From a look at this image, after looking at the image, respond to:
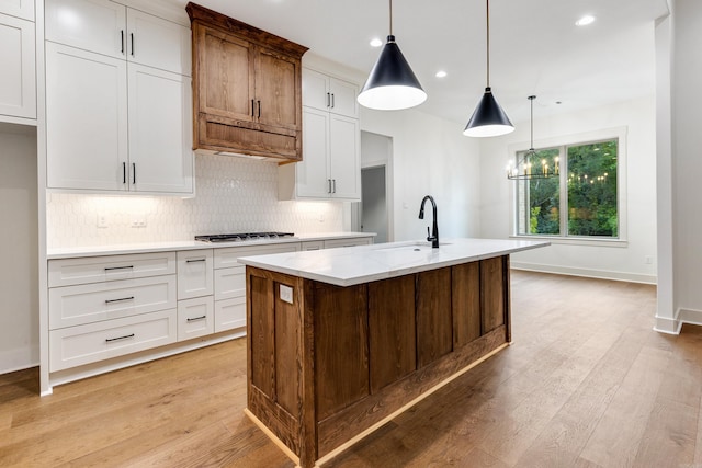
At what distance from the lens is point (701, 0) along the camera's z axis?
3.48 metres

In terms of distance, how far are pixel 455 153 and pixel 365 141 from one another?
1.90 meters

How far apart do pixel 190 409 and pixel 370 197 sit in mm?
5651

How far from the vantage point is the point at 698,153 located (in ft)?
11.6

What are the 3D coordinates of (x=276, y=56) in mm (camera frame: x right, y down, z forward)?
(-777, -1864, 3629)

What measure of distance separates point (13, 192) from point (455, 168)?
21.4 feet

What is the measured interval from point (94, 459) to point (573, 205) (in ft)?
24.7

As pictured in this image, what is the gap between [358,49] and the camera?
393 centimetres

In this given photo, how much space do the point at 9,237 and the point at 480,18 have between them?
4.49 m

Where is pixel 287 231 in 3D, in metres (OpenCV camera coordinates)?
(-0.79, -0.03, 4.35)

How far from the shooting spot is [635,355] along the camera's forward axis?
113 inches

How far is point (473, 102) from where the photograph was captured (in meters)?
5.79

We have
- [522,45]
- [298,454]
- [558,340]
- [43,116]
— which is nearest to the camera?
[298,454]

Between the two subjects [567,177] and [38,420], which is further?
[567,177]

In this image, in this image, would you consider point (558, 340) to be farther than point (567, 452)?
Yes

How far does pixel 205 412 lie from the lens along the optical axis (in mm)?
2102

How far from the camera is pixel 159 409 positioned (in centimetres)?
214

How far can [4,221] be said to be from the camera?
2672 mm

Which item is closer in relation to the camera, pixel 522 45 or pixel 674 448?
pixel 674 448

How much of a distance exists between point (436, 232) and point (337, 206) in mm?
2348

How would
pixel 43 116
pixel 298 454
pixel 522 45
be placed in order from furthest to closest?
pixel 522 45 > pixel 43 116 > pixel 298 454

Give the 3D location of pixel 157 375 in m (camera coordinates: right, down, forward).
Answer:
(-1.46, 1.07, 2.62)

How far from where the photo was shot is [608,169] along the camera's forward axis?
615cm
